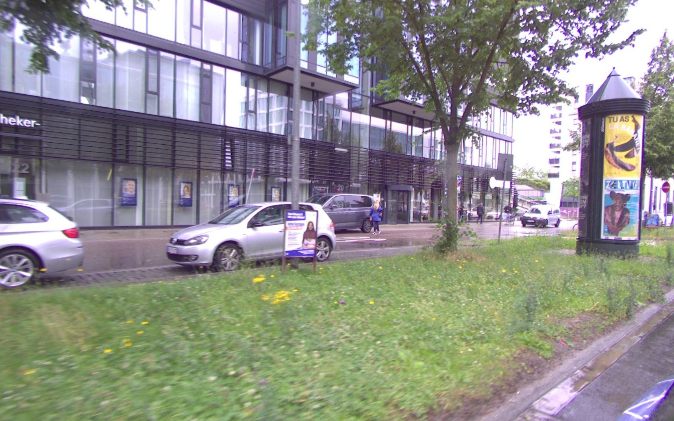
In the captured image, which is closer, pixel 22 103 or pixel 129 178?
pixel 22 103

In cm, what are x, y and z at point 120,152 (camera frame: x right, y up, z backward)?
(-948, 243, -1717)

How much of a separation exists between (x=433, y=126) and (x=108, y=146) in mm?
13874

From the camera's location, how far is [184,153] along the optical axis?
19342mm

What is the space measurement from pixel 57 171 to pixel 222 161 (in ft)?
24.1

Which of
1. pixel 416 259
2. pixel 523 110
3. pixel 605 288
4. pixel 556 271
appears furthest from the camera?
pixel 523 110

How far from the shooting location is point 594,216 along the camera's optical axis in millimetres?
12112

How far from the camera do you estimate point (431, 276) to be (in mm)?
7998

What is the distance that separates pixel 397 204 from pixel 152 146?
17.0 metres

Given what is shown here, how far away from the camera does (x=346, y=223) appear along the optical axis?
19.5 m

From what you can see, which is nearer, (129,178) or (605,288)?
(605,288)

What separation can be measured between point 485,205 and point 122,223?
31818mm

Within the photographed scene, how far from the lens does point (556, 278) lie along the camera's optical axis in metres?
7.18

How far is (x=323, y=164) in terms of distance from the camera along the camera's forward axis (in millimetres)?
25658

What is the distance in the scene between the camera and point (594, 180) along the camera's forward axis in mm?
12091

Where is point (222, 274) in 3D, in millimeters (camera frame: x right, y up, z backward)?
(-1901, -1030, -6606)

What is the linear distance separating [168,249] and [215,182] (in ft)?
41.7

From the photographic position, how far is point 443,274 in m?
7.21

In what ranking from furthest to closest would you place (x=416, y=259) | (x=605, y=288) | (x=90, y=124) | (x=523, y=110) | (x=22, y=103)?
(x=90, y=124) > (x=22, y=103) > (x=523, y=110) > (x=416, y=259) > (x=605, y=288)

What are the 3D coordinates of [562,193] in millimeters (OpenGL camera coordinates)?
(43608, 3154, -81278)

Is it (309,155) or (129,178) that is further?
(309,155)

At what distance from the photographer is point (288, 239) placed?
7616 mm

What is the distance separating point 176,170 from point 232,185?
3.00 meters
